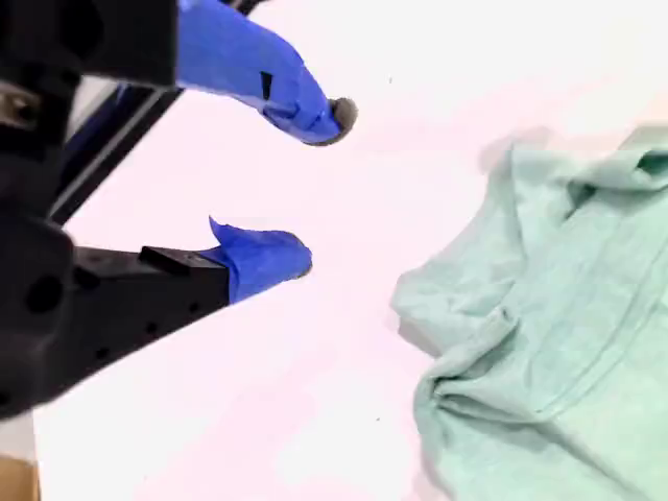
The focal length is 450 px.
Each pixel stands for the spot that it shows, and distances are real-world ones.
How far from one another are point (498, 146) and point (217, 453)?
27.0 cm

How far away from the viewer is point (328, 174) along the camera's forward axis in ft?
1.149

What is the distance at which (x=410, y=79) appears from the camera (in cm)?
33.7

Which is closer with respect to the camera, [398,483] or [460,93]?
[398,483]

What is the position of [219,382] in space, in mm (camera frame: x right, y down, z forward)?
(-97, 110, 321)

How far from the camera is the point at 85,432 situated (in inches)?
15.89

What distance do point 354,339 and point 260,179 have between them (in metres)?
0.215

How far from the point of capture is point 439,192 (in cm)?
27.1

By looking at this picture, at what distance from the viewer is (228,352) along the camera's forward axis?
1.085 feet

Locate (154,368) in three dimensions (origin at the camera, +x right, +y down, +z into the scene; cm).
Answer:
(-16.9, 11.7, 38.1)

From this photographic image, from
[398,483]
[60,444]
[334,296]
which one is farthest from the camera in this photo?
[60,444]

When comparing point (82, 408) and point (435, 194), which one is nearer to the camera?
point (435, 194)

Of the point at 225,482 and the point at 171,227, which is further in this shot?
the point at 171,227

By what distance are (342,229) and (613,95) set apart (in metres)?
0.175

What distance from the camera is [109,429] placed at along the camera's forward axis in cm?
38.2

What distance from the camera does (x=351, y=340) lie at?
10.37 inches

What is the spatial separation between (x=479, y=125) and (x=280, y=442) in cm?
23.8

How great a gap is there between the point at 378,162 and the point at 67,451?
391mm

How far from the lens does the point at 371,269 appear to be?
278mm

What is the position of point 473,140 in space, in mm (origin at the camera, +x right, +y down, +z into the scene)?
(70, -67, 272)

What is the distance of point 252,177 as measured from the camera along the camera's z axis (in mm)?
424

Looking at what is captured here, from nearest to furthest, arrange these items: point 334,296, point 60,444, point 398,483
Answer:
1. point 398,483
2. point 334,296
3. point 60,444

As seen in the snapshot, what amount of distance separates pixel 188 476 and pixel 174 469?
0.057 ft
